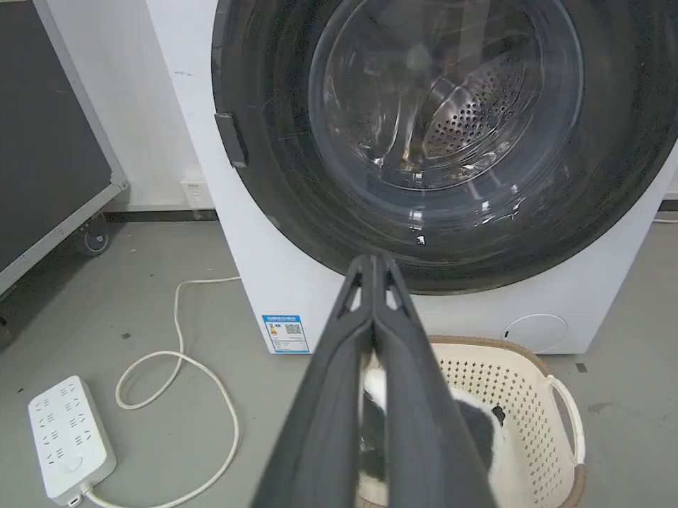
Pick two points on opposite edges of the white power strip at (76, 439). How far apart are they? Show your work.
Physical span ≈ 11.2 cm
Edge pixels: (37, 455), (104, 429)
Span in the image = √((104 − 37)² + (455 − 429)²) = 72 px
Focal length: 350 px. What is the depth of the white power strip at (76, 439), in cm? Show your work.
Distance = focal length × physical span ÷ span in the image = 350 × 11.2 ÷ 72 = 54.4 cm
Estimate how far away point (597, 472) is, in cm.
51.1
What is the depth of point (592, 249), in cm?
49.2
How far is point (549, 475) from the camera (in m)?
0.432
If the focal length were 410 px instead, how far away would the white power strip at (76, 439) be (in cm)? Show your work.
Distance = focal length × physical span ÷ span in the image = 410 × 11.2 ÷ 72 = 63.8 cm
